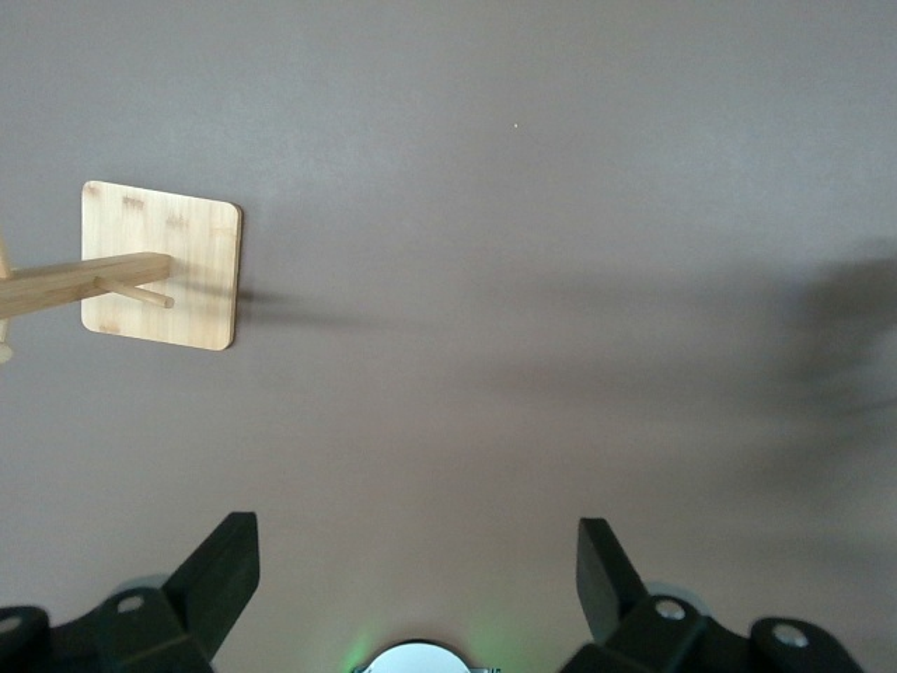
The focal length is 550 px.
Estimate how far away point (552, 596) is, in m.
0.681
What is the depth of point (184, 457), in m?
0.633
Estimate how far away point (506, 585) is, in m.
0.676
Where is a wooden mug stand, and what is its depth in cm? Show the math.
Pixel: (173, 244)
Edges: (120, 185), (120, 334)
Size in pixels = 334 − 185 = 149 px
Physical size ≈ 15.7 cm
Depth = focal length × physical size / size in pixels = 550 × 15.7 / 149 = 58.0 cm
